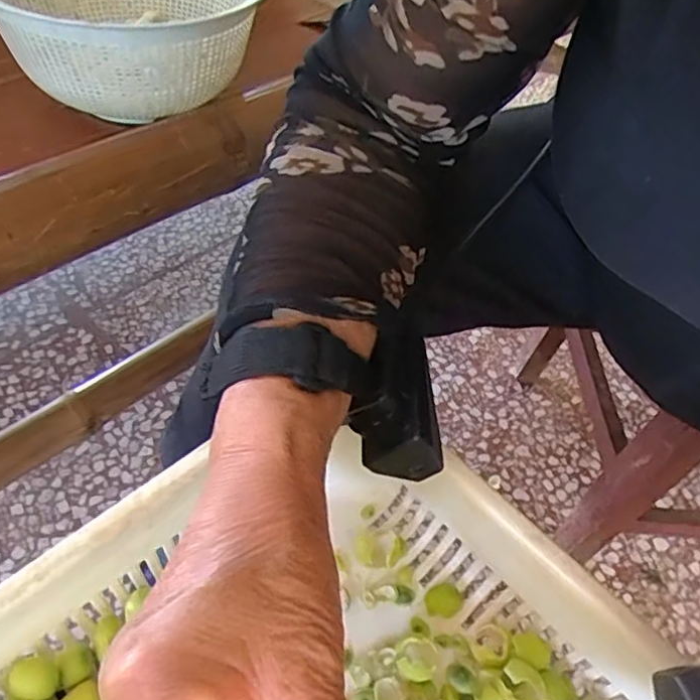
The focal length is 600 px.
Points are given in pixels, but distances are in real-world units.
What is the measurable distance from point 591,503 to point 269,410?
1.630 ft

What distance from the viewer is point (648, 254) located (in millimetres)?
243

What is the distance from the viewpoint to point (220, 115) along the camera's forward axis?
0.436m

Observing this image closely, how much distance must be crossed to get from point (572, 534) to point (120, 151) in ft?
1.852

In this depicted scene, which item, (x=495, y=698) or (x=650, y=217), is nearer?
(x=650, y=217)

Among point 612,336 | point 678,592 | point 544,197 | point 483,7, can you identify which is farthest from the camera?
point 678,592

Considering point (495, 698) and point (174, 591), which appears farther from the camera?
point (495, 698)

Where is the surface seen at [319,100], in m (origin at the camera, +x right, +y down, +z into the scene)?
(-0.014, -0.119, 0.282)

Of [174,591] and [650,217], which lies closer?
[174,591]

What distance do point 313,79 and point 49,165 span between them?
0.177m

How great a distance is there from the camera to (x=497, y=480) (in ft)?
2.524

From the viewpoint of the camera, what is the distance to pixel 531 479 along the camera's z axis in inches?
30.60

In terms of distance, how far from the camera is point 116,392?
1.715 feet

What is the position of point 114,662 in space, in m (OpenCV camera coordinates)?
(-0.068, 0.089, 0.172)

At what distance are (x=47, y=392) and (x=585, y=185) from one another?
0.702 m

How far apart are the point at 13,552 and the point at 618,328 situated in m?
0.622

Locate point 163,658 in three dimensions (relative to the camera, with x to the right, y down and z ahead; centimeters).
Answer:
(-5.2, 8.5, 16.7)

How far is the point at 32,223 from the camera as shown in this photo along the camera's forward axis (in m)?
0.344

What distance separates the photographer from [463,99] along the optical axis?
264mm

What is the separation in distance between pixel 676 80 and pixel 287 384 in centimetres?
16.7

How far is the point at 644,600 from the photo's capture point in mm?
694

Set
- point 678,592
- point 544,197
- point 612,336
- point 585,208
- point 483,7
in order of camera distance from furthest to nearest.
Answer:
point 678,592
point 612,336
point 544,197
point 585,208
point 483,7

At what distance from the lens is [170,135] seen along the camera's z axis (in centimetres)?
40.0
